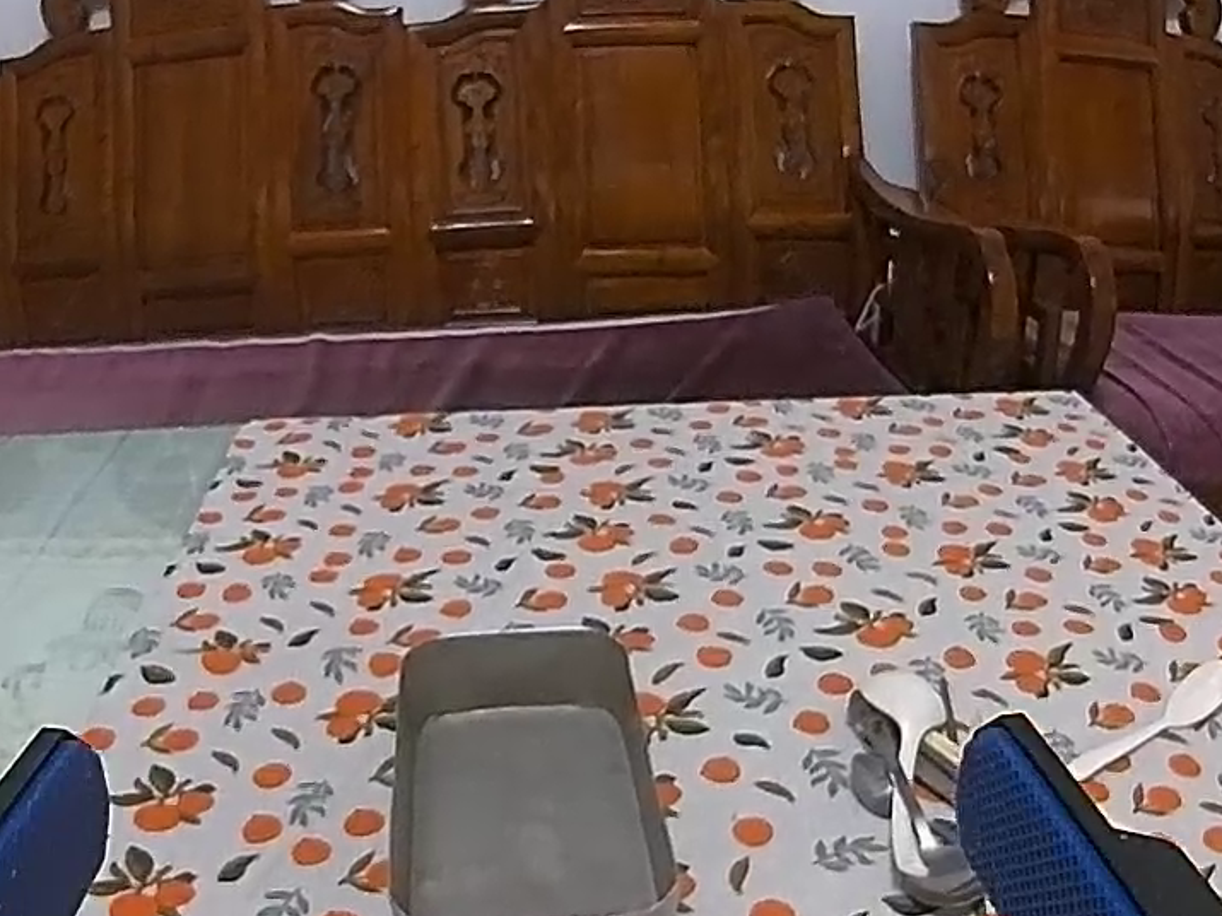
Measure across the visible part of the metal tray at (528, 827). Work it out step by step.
Actual size ~ 13.6 cm
Edges: (391, 824), (661, 808)
Apparent size = sqrt((661 - 391)**2 + (824 - 808)**2) = 270 px
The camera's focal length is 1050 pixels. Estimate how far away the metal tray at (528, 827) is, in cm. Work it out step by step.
Distance = focal length * actual size / apparent size = 1050 * 13.6 / 270 = 52.9 cm
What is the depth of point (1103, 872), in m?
0.08
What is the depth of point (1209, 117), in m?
1.51
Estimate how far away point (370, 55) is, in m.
1.55
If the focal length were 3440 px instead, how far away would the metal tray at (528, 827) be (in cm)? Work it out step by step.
Distance = focal length * actual size / apparent size = 3440 * 13.6 / 270 = 173.3 cm
